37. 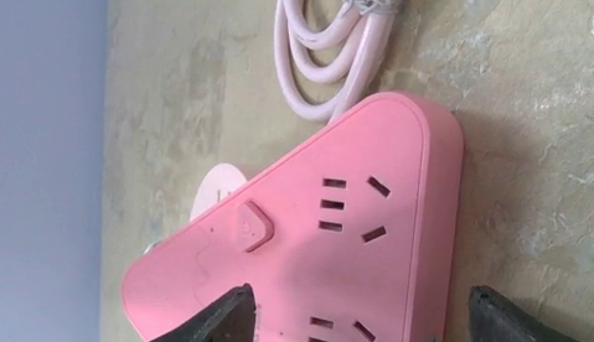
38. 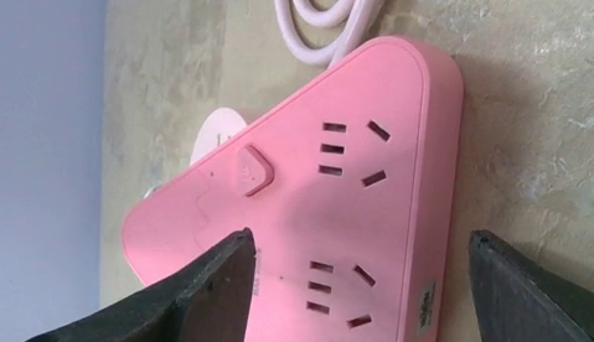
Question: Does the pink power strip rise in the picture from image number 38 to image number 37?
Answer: No

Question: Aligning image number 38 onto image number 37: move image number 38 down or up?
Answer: Down

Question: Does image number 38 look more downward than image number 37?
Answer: Yes

